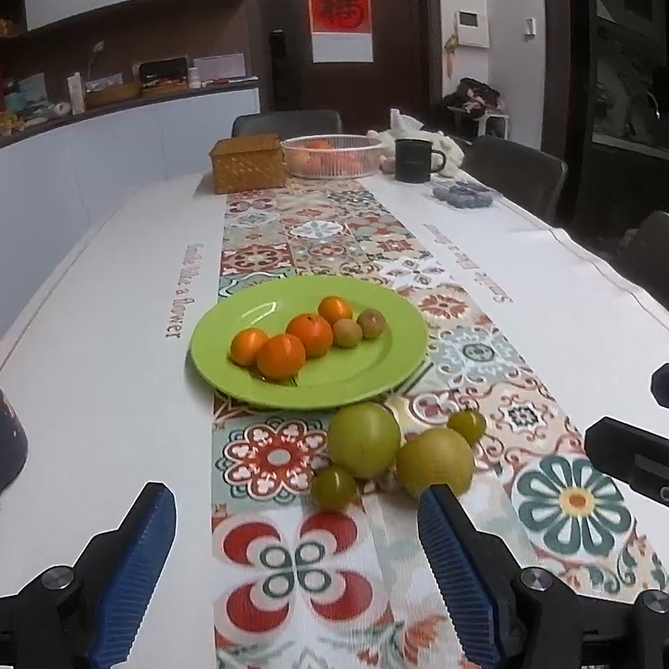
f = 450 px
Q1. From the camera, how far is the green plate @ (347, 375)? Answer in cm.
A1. I'd say 38.2 centimetres.

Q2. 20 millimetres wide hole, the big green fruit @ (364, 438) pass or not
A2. No.

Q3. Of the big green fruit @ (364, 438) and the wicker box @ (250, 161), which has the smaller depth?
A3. The big green fruit is closer.

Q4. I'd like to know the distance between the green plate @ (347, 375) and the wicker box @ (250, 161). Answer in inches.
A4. Straight line: 27.3 inches.

